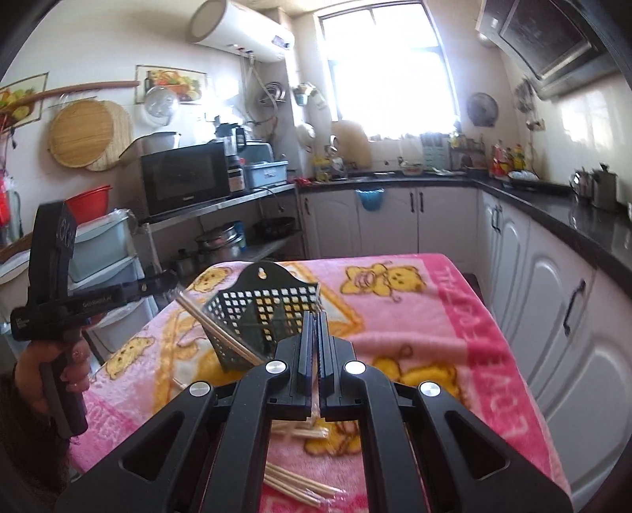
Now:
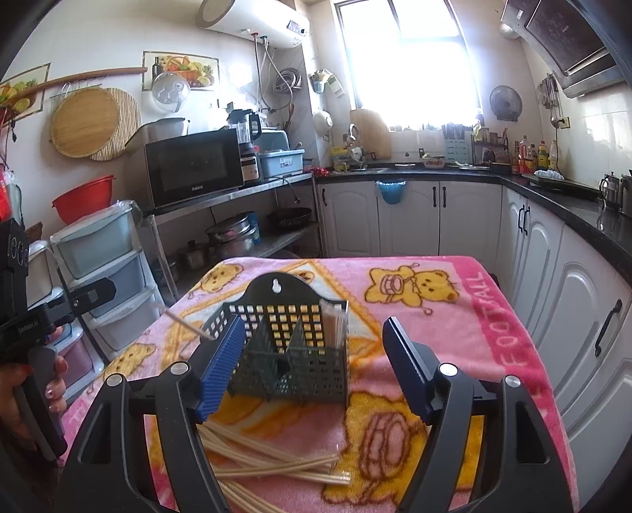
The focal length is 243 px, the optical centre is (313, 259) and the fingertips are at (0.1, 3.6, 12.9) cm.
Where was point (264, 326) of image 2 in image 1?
[252, 309]
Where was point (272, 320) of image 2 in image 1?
[259, 304]
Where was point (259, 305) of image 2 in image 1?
[248, 291]
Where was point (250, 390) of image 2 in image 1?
[240, 365]
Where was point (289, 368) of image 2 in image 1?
[274, 347]
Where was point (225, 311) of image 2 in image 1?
[220, 297]
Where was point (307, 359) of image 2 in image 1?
[289, 336]
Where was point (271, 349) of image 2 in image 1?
[258, 331]
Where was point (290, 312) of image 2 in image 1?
[273, 296]
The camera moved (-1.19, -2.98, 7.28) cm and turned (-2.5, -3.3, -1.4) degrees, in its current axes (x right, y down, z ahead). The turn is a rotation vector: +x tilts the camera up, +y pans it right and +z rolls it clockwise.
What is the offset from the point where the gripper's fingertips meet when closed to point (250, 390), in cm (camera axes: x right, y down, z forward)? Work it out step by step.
Same point in image 1: (240, 365)
Lens distortion: too large to triangulate
Depth by eye ≈ 29.5 cm
Right of the camera ≈ -8.8 cm
Down from the camera ≈ 18.3 cm
From the fingertips = (right, down, depth) - fingertips = (-8.8, 18.3, 29.5) - (0.1, 3.6, 12.9) = (-8.9, 14.7, 16.6) cm
Between the fingers? no
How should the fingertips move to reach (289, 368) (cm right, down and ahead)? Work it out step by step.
Same point in image 1: (274, 347)
Lens distortion: too large to triangulate
Depth by eye ≈ 25.9 cm
Right of the camera ≈ -2.7 cm
Down from the camera ≈ 12.6 cm
From the fingertips = (right, down, depth) - fingertips = (-2.7, 12.6, 25.9) - (0.1, 3.6, 12.9) = (-2.8, 9.0, 13.0) cm
Between the fingers? no
